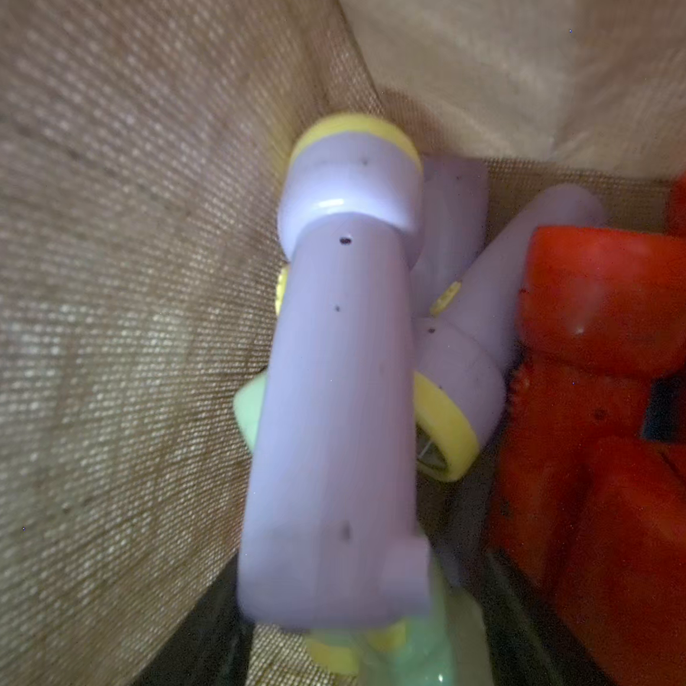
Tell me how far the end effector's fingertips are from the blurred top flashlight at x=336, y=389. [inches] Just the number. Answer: 1.8
